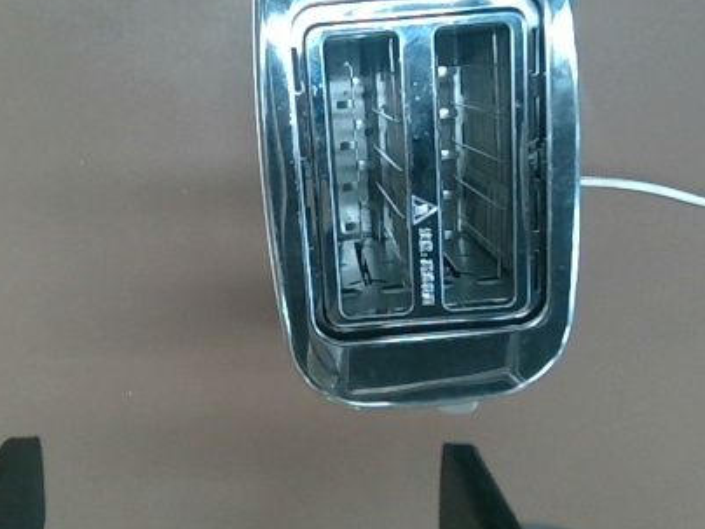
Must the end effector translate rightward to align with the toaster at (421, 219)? Yes
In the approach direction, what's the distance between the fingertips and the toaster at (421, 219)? Still 17.5 cm.
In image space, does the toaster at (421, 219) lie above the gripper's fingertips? Yes.
